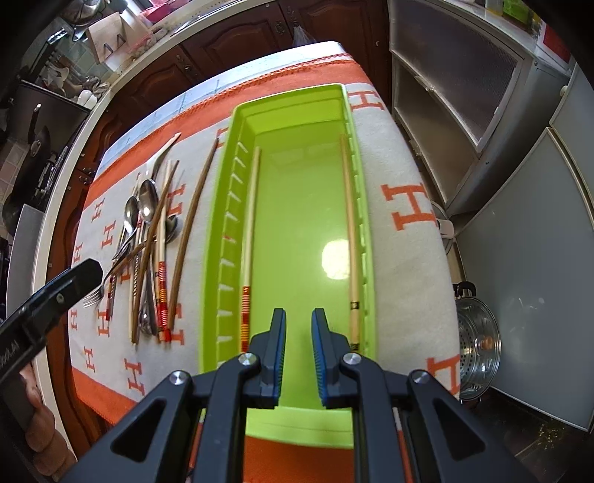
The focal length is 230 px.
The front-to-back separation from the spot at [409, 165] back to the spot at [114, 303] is 6 cm.
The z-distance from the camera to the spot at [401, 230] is 17 cm.
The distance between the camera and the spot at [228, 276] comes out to 18 cm.
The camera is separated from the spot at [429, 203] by 17 cm.
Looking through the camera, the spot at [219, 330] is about 16 cm away.
